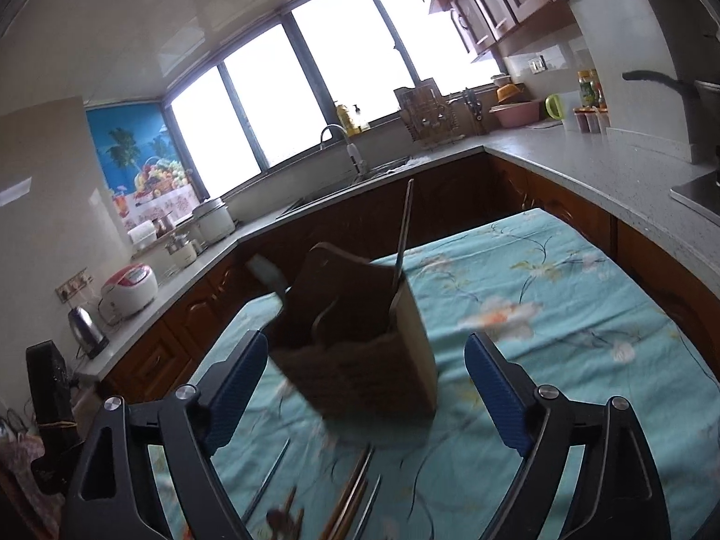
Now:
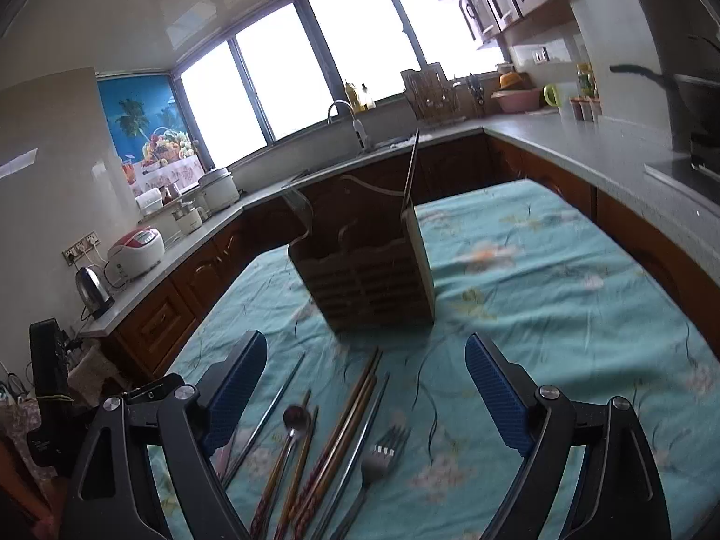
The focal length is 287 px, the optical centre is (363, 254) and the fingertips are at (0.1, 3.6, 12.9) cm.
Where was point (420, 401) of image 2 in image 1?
[416, 513]
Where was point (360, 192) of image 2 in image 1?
[341, 264]
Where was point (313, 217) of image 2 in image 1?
[288, 292]
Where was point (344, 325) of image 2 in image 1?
[332, 411]
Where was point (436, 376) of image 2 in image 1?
[435, 485]
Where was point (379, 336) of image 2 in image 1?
[371, 427]
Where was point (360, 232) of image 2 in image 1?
[341, 319]
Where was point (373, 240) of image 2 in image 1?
[356, 331]
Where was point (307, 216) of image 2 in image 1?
[280, 292]
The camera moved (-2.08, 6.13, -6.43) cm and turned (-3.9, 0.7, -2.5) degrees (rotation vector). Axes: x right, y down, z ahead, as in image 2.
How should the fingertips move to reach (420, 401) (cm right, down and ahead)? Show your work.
Same point in image 1: (416, 513)
Lens distortion: too large to triangulate
Depth ≈ 23.0 cm
Right of the camera ≈ 5.1 cm
Down from the camera ≈ 13.1 cm
From the fingertips = (right, down, depth) − fingertips = (5.1, 13.1, 23.0) − (0.1, 3.6, 12.9) = (5.0, 9.5, 10.1) cm
Between the fingers? no
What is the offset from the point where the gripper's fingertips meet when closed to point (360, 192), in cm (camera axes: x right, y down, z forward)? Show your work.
Same point in image 1: (341, 264)
Lens distortion: small
With the camera's turn undone = (341, 264) rotated by (3.9, -0.7, 2.5) degrees = (337, 243)
Shift in y = 243 − 192 = 51 px
Pixels from centre = 243 − 254 = -11 px
Depth = (focal length × move down − pixels from centre × move ahead) ÷ shift = (287 × 6.13 − (-11) × (-6.43)) ÷ 51 = (1759.31 − 70.73) ÷ 51 = 1688.58 ÷ 51 = 33.1 cm
Right of the camera ≈ -0.3 cm
Down from the camera ≈ -7.3 cm
From the fingertips = (right, down, depth) − fingertips = (-0.3, -7.3, 33.1) − (0.1, 3.6, 12.9) = (-0.4, -10.9, 20.2) cm
Between the fingers? no
